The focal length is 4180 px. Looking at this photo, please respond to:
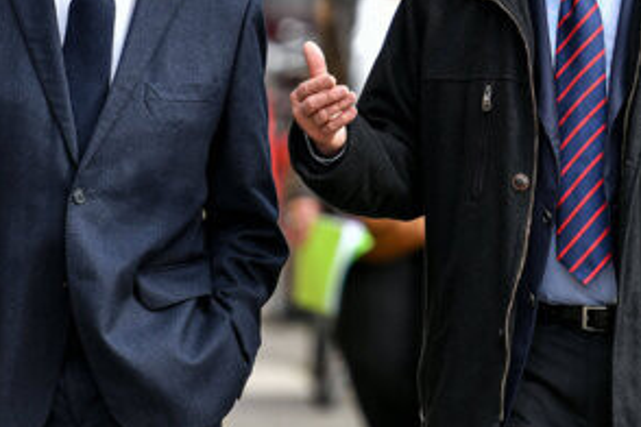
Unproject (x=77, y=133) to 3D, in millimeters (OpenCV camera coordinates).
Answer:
(-406, -133, 6982)

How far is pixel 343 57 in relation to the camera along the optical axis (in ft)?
40.2

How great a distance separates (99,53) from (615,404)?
1.05 metres

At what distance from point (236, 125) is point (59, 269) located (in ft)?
1.47

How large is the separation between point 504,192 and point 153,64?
63 cm

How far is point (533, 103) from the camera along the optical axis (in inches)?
278

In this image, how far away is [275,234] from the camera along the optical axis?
728cm

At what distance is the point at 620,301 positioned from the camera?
6.93 m

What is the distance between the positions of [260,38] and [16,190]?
2.11 feet

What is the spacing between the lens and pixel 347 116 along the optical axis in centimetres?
688

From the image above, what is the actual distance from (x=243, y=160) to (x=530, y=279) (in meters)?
0.55

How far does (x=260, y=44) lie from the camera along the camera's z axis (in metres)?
7.36

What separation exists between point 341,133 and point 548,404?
0.58 m

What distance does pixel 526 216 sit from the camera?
23.0 feet

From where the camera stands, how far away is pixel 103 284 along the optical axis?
6.88 metres

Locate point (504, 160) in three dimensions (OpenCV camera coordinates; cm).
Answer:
(31, -9, 706)

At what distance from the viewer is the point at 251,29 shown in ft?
23.9

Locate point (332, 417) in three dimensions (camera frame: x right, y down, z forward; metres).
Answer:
(0.05, 0.82, 16.87)
